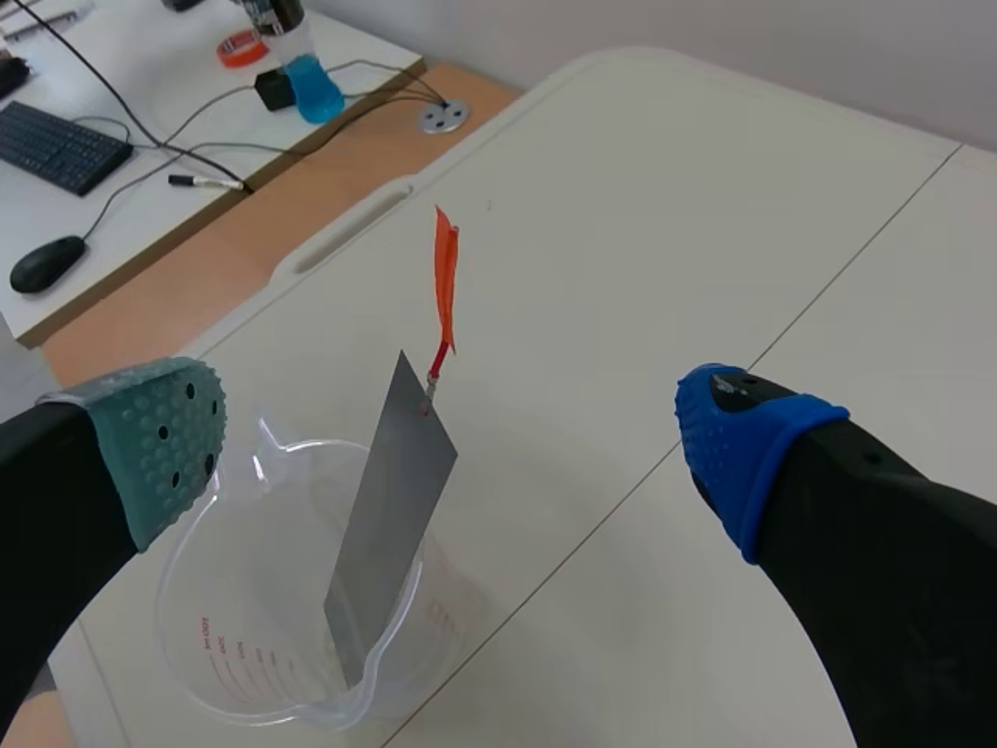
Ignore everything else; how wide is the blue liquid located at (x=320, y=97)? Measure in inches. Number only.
2.3
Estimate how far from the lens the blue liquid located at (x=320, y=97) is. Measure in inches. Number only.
35.2
